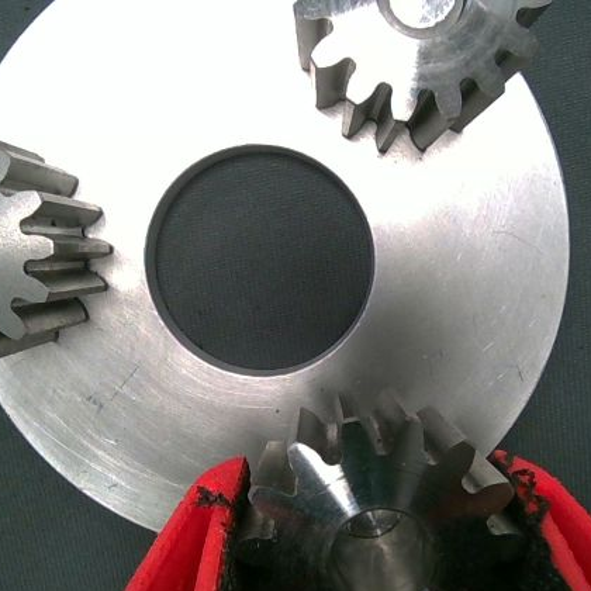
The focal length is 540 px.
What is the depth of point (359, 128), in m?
0.11
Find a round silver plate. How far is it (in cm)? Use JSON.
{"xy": [125, 90], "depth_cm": 11.3}
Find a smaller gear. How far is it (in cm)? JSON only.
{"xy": [376, 538], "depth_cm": 8.4}
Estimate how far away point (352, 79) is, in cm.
8.8
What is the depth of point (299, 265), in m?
0.12
